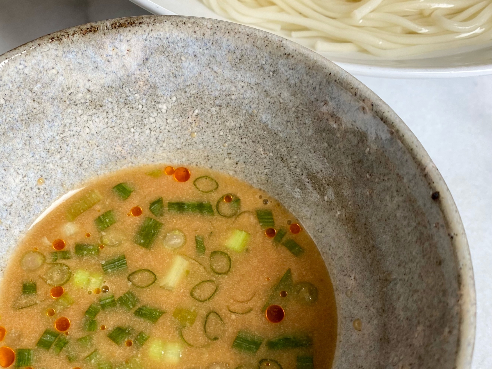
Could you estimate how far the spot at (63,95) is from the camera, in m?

Approx. 0.233 m

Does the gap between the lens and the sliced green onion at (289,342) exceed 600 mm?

No

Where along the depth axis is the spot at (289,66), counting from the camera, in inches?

Approx. 8.7 in

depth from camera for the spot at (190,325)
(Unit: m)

Approx. 0.234 m

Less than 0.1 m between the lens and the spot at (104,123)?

No

